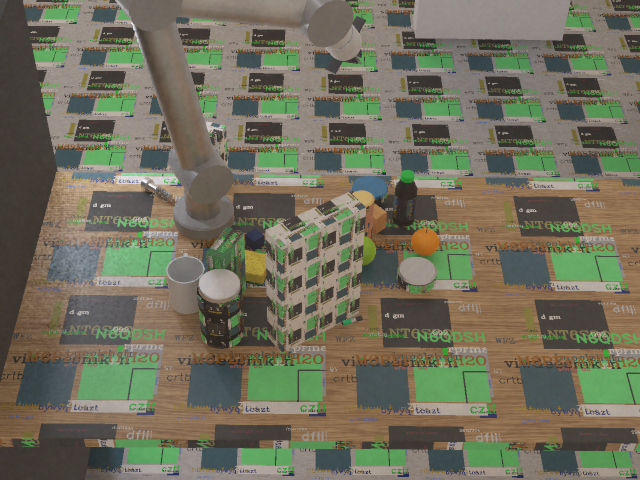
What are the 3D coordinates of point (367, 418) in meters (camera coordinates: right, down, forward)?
(0.092, 0.344, 2.016)

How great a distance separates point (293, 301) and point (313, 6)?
57.0 centimetres

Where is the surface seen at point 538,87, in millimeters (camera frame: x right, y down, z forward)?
(884, -617, 4232)

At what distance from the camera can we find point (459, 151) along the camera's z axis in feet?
12.901

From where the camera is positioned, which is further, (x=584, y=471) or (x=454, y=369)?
(x=584, y=471)

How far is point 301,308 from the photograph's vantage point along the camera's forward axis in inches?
81.45

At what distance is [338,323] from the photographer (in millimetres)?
2183

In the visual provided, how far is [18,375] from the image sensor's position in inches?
81.56

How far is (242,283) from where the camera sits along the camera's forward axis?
7.269 ft

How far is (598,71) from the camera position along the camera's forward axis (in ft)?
14.175

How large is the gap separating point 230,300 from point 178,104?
40.9 cm

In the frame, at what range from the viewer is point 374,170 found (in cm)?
384.4

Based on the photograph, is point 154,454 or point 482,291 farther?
point 154,454

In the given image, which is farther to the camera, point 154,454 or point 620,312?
point 154,454

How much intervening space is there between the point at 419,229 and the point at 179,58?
0.661m

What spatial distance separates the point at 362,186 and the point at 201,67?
2.015 m

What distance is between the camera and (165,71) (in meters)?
2.031
